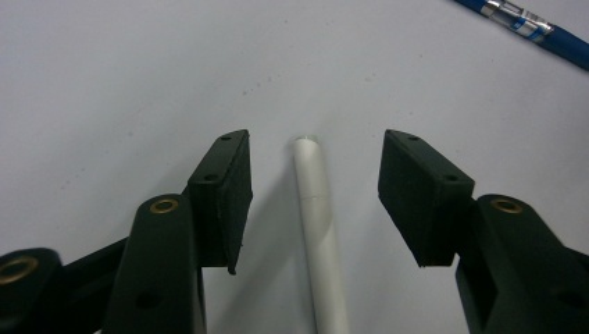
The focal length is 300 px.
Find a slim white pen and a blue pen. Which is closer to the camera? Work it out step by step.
Slim white pen: pixel (321, 249), depth ≈ 12.1 cm
Blue pen: pixel (553, 38), depth ≈ 17.9 cm
Compare the depths: 12.1 < 17.9
Closer: slim white pen
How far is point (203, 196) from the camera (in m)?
0.074
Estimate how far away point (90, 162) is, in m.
0.127
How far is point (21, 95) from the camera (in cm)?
12.9
